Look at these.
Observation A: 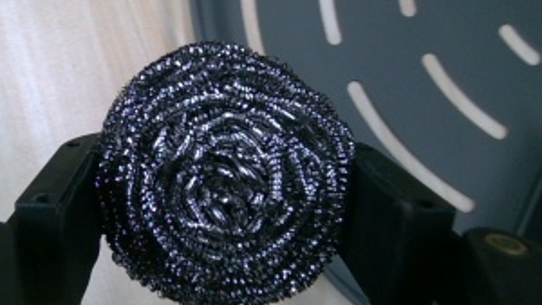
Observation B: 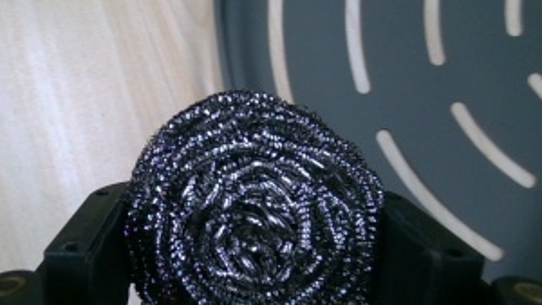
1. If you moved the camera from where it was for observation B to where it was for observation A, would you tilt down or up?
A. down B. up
A
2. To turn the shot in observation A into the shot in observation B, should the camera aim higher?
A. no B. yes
B
